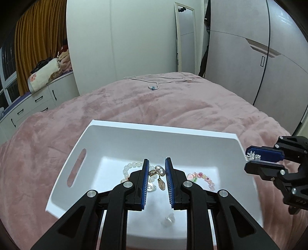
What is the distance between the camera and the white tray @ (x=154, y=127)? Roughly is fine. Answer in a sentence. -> The estimated depth of the white tray @ (x=154, y=127) from the camera is 201 mm.
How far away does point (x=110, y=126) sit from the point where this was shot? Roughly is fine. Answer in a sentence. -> Point (x=110, y=126) has a depth from the camera of 200 mm.
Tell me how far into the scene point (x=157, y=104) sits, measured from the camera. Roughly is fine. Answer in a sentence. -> Point (x=157, y=104) is at a depth of 398 mm.
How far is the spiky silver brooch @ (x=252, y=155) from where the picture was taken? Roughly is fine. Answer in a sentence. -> The spiky silver brooch @ (x=252, y=155) is at a depth of 109 mm.
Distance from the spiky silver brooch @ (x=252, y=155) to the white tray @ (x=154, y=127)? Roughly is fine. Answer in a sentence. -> Taking depth into account, the white tray @ (x=154, y=127) and the spiky silver brooch @ (x=252, y=155) are 158 mm apart.
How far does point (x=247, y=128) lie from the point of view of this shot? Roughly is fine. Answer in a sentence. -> As far as I can tell, point (x=247, y=128) is 315 mm from the camera.
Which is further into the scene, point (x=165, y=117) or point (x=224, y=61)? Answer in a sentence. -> Comparing how far point (x=165, y=117) and point (x=224, y=61) are from the camera, the farther is point (x=224, y=61).
